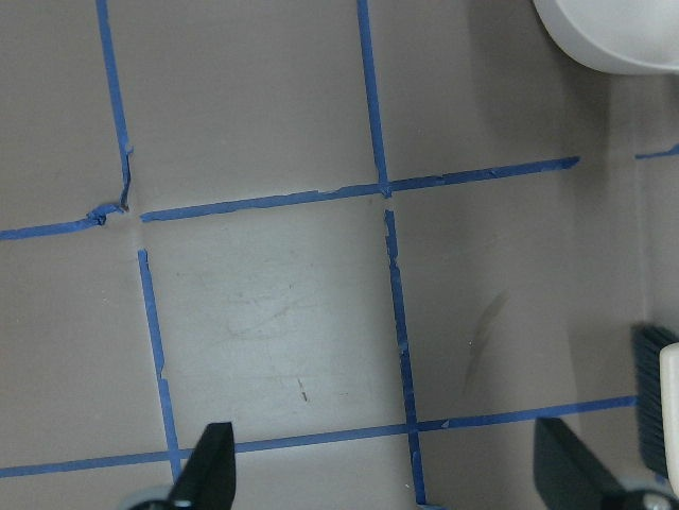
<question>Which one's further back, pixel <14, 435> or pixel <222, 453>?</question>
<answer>pixel <14, 435></answer>
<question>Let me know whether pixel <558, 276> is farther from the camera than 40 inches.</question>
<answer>no</answer>
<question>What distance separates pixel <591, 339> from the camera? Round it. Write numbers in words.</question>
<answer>nineteen inches</answer>
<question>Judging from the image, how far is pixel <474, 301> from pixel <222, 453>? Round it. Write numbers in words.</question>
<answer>fifteen inches</answer>
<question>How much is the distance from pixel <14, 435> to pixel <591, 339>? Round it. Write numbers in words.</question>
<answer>twenty-three inches</answer>
